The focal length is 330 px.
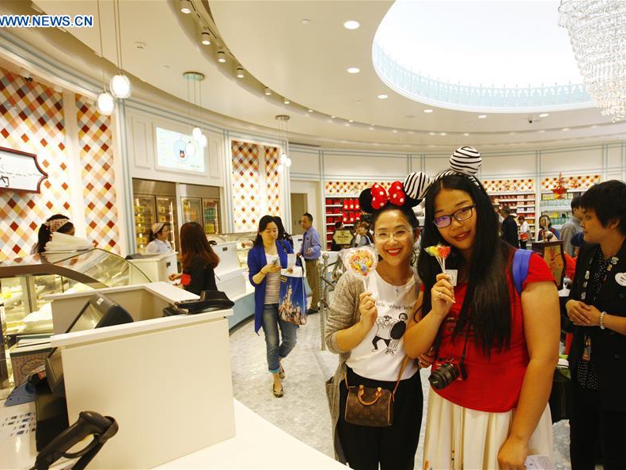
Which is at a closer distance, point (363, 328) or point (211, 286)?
point (363, 328)

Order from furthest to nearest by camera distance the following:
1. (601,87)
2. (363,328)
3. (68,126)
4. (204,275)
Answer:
(68,126) → (601,87) → (204,275) → (363,328)

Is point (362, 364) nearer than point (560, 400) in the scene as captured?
Yes

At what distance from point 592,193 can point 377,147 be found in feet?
34.9

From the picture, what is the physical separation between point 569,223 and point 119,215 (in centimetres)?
723

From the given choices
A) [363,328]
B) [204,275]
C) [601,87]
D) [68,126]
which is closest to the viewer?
[363,328]

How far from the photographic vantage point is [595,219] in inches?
61.5

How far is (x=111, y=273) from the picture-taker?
82.9 inches

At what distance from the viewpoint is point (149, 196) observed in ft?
21.5

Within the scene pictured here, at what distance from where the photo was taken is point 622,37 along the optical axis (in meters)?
3.66

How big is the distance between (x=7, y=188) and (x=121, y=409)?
4.90 metres

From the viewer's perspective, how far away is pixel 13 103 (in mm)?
4650

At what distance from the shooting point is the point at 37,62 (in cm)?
448

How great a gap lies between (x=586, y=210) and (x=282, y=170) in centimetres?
863

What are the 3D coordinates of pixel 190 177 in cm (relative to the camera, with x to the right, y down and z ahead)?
(-269, -126, 741)

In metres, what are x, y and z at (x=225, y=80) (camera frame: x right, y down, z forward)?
(-1.49, -2.65, 5.76)

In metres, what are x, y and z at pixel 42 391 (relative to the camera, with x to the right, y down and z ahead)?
(-0.92, 0.53, 1.16)

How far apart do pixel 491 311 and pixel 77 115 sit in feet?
21.7

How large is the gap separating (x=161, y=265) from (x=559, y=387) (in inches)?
157

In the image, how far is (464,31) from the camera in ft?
25.4

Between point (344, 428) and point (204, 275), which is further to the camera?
point (204, 275)

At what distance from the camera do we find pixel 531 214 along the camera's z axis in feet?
41.3

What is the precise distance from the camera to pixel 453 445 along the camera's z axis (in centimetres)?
125
